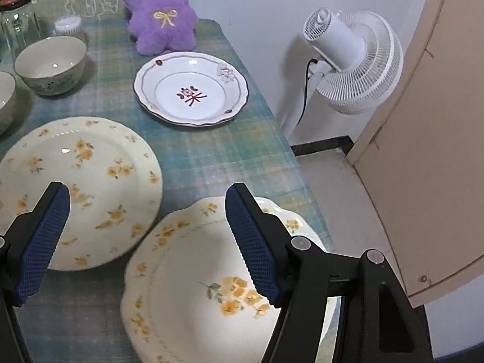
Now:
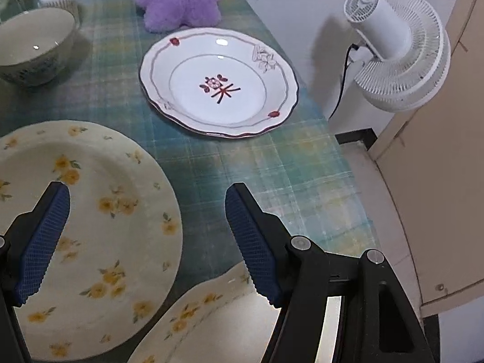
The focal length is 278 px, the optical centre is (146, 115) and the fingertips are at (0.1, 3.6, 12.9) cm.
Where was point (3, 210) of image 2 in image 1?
[38, 178]
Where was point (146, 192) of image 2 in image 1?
[139, 160]
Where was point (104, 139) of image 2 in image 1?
[110, 128]
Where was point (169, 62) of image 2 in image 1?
[154, 78]
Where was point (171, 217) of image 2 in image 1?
[155, 173]
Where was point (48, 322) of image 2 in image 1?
[73, 245]
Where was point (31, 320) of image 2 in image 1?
[62, 244]
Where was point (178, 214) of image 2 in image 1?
[160, 172]
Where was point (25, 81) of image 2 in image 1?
[51, 90]
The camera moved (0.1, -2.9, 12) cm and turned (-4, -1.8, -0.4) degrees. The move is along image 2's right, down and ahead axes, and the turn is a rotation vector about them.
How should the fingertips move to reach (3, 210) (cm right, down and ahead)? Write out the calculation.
Match in image 1: (38, 178)
Lens distortion: too large to triangulate
Estimated depth ≈ 21.5 cm
Right of the camera ≈ -12.8 cm
Down from the camera ≈ 8.5 cm
From the fingertips = (right, down, depth) - fingertips = (-12.8, 8.5, 21.5) - (0.1, 3.6, 12.9) = (-12.9, 4.9, 8.6) cm
Between the fingers? no
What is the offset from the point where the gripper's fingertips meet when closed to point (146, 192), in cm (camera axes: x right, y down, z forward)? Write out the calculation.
Match in image 1: (139, 160)
Lens distortion: small
Without the rotation = (139, 160) rotated by (4, 1.8, 0.4) degrees = (148, 140)
Shift in y = 140 - 192 = -52 px
Pixels from centre = 140 - 115 = 25 px
Depth = (focal length * move down - pixels from centre * move ahead) / shift = (278 * (-2.9) - 25 * 12) / (-52) = (-806.2 - 300) / (-52) = -1106.2 / (-52) = 21.3 cm
Right of the camera ≈ 0.0 cm
Down from the camera ≈ 6.1 cm
From the fingertips = (right, down, depth) - fingertips = (0.0, 6.1, 21.3) - (0.1, 3.6, 12.9) = (-0.1, 2.5, 8.4) cm
Between the fingers? no
